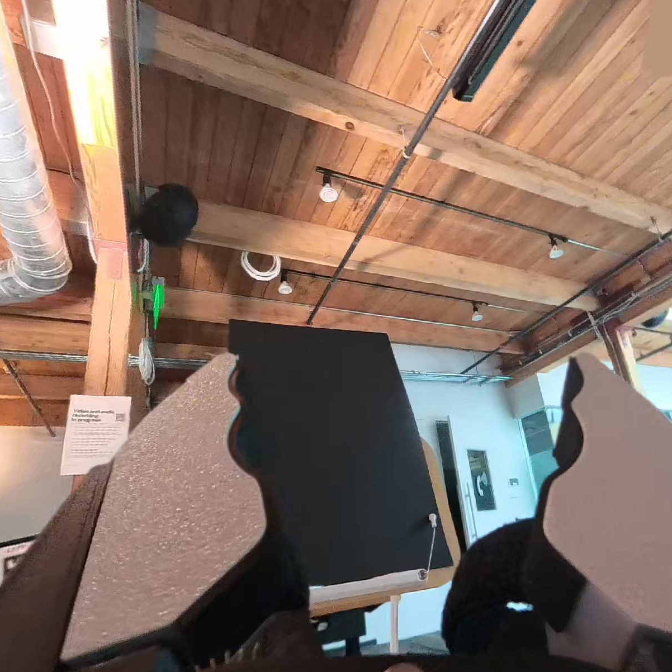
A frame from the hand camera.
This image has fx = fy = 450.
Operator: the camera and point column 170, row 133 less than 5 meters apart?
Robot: yes
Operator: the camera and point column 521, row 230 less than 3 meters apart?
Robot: no
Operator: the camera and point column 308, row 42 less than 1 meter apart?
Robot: no
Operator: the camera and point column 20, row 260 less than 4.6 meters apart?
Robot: yes
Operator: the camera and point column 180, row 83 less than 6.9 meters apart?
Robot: yes
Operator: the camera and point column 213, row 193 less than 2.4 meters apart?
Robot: no
